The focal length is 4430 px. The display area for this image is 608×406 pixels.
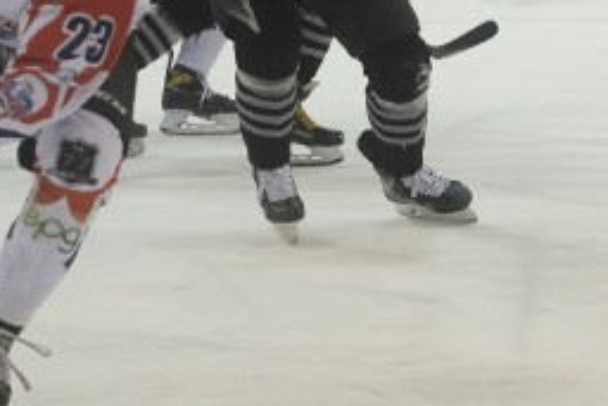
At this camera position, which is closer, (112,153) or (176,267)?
(112,153)

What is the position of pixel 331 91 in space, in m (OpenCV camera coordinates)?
(0.07, -0.29, 11.34)

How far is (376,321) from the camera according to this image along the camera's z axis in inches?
273

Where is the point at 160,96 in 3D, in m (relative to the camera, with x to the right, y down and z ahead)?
(-0.36, -0.27, 11.14)

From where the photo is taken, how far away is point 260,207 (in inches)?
337

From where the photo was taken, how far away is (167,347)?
6595 mm

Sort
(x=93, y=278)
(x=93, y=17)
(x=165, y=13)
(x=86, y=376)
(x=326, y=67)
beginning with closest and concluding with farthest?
(x=93, y=17), (x=86, y=376), (x=93, y=278), (x=165, y=13), (x=326, y=67)

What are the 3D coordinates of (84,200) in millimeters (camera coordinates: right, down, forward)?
(-281, -3, 5666)

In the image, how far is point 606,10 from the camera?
562 inches

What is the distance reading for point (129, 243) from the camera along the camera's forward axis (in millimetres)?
7996

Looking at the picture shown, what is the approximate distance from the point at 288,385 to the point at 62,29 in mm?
1068

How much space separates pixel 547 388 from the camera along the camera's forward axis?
6.19 m

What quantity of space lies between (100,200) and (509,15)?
27.7 ft

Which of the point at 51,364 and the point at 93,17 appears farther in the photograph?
the point at 51,364

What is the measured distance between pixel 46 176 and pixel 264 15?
247 centimetres

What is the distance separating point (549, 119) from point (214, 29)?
94cm

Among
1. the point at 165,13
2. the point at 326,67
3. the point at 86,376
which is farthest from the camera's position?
the point at 326,67

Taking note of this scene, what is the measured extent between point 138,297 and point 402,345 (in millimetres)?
692

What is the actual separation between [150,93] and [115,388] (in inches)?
200

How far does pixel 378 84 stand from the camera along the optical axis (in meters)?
8.33

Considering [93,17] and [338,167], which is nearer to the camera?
[93,17]

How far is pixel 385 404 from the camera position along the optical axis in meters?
6.04

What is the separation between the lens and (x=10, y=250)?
5755 mm
